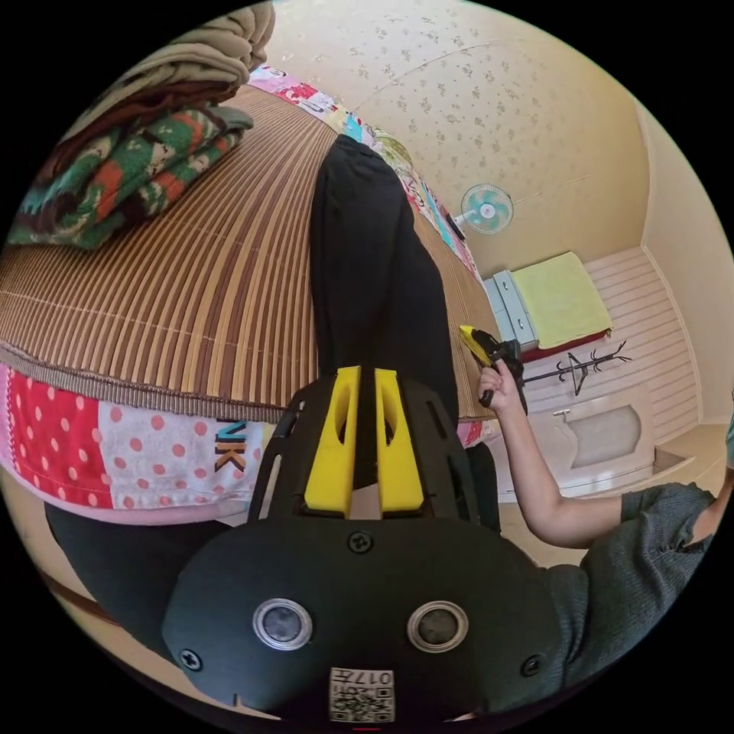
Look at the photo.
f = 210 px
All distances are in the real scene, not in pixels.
Between point (324,183) and point (232,442), the distance is 15.1 inches.
Between point (313,239) and point (530,220), the distance is 87.1 inches.
Between point (436,238) and point (320,230), the distance is 29.6 inches.
Checking point (324,183) against point (263,431), the farther from the camera turns out to be point (324,183).
Measured from the camera, the farther of point (436,238) and point (320,230) is point (436,238).
